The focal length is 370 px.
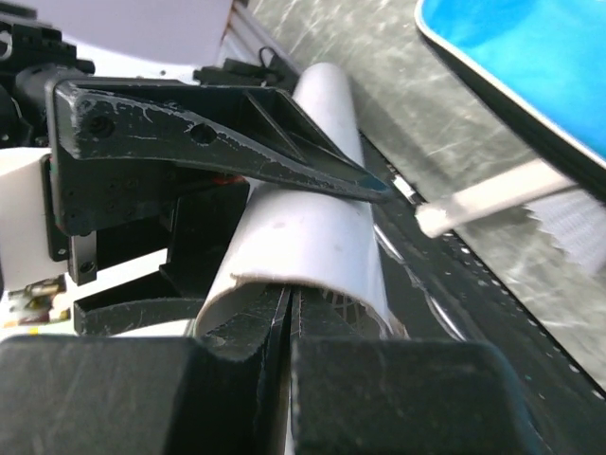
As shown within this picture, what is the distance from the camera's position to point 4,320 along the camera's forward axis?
224.9 centimetres

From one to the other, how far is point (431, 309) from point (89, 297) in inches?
12.17

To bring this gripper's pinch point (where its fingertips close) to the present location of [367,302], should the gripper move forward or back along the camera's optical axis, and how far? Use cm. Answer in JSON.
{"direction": "back", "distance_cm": 3.7}

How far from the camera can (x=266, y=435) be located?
6.9 cm

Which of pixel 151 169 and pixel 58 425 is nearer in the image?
pixel 58 425

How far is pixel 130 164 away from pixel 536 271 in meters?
0.30

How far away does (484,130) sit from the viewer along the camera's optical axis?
0.33 meters

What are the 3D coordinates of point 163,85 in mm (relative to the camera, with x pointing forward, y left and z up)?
(137, 55, 52)

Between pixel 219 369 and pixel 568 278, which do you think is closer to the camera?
pixel 219 369

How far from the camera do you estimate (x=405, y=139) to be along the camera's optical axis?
392 mm

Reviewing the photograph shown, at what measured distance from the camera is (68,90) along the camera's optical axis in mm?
113

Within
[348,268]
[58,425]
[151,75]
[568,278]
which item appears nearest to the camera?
[58,425]

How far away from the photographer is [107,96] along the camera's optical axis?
0.12 m

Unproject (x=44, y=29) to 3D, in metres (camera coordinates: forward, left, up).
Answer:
(0.228, 0.166, 0.122)

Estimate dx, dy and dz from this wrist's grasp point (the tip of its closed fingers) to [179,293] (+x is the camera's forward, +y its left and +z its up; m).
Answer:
(0.028, 0.057, -0.014)

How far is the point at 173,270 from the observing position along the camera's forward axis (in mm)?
187

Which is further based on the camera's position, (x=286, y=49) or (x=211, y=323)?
(x=286, y=49)

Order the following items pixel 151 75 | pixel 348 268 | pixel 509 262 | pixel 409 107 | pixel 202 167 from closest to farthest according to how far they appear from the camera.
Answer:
pixel 348 268
pixel 202 167
pixel 509 262
pixel 409 107
pixel 151 75

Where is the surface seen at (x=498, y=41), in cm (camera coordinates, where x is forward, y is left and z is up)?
(24.7, -12.7, 12.4)

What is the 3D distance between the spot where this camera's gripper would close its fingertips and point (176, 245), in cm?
7.7

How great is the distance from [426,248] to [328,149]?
24.1 cm

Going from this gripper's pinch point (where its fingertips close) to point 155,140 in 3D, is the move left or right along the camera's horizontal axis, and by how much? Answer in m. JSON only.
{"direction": "left", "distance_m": 0.049}

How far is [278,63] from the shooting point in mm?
559

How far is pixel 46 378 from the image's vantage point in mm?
31

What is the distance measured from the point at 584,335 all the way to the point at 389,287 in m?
0.18

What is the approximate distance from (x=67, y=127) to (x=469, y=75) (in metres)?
0.26
